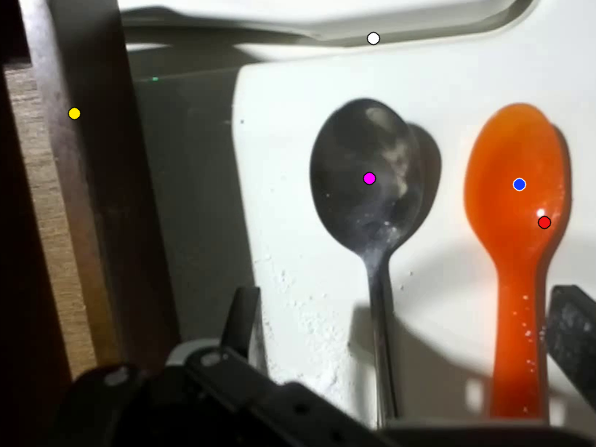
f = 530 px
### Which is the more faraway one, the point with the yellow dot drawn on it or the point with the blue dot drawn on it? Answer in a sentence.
Given the point with the yellow dot drawn on it and the point with the blue dot drawn on it, the farther one from the lens is the point with the blue dot drawn on it.

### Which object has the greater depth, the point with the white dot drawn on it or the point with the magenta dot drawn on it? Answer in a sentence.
Of the pair the point with the white dot drawn on it and the point with the magenta dot drawn on it, the one farther out is the point with the white dot drawn on it.

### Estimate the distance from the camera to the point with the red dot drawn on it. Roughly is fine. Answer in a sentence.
The camera sees the point with the red dot drawn on it at a depth of 18 cm.

